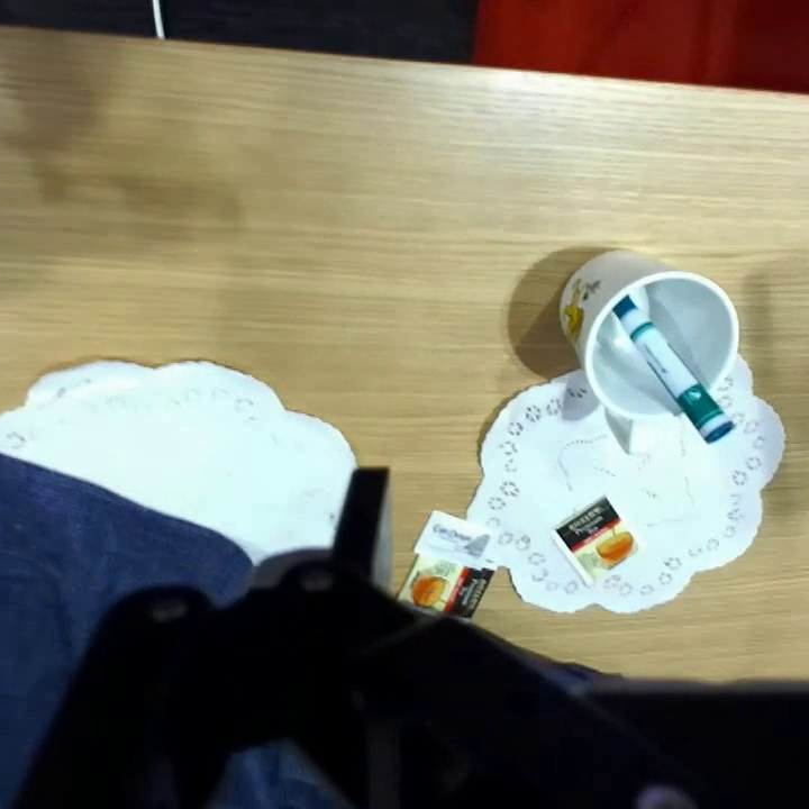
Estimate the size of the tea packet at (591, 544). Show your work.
Actual size ≈ 4.8 cm
Endpoints: (571, 558), (622, 523)
Size in the image = √((622 - 571)² + (558 - 523)²) = 62 px
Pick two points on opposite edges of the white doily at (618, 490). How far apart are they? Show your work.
Actual size ≈ 24.1 cm
Endpoints: (471, 502), (771, 478)
Size in the image = √((771 - 471)² + (502 - 478)²) = 301 px
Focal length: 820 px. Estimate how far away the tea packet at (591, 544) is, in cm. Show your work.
Distance = focal length × actual size / size in the image = 820 × 4.8 / 62 = 63.5 cm
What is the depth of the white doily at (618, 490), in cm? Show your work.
Distance = focal length × actual size / size in the image = 820 × 24.1 / 301 = 65.7 cm
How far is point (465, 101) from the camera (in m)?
0.491
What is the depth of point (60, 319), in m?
0.500
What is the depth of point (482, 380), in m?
0.567
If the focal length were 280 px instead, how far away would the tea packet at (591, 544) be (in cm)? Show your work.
Distance = focal length × actual size / size in the image = 280 × 4.8 / 62 = 21.7 cm
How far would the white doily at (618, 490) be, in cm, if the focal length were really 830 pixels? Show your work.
Distance = focal length × actual size / size in the image = 830 × 24.1 / 301 = 66.5 cm
